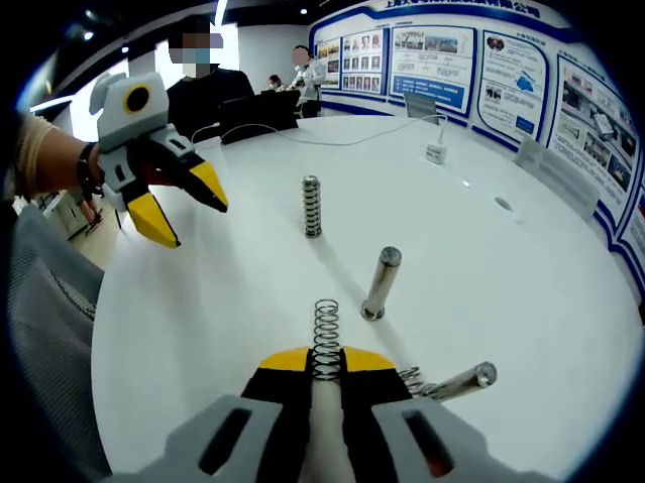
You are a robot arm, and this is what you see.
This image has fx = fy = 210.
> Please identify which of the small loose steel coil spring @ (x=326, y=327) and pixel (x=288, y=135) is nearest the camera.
the small loose steel coil spring @ (x=326, y=327)
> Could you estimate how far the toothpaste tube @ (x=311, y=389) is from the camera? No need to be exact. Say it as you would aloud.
no toothpaste tube in view
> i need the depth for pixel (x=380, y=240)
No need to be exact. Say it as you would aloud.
twenty centimetres
